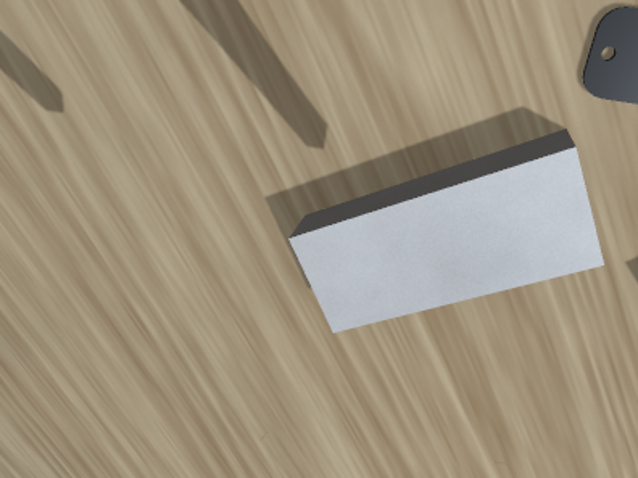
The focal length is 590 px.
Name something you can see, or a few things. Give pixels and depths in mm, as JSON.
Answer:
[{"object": "block", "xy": [451, 235], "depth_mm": 192}]

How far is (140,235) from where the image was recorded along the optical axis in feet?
0.815

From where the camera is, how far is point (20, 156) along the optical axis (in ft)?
0.810

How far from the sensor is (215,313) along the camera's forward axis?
0.255 metres

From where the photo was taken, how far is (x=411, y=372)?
0.244 meters

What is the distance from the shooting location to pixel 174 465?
30.2cm

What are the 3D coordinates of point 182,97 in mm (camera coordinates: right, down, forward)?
(-48, -50, 220)

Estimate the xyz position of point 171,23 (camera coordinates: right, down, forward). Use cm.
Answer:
(-4.9, -7.2, 21.0)

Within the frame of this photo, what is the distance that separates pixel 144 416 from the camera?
0.956ft

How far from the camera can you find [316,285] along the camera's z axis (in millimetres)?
211

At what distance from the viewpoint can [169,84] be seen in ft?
0.719
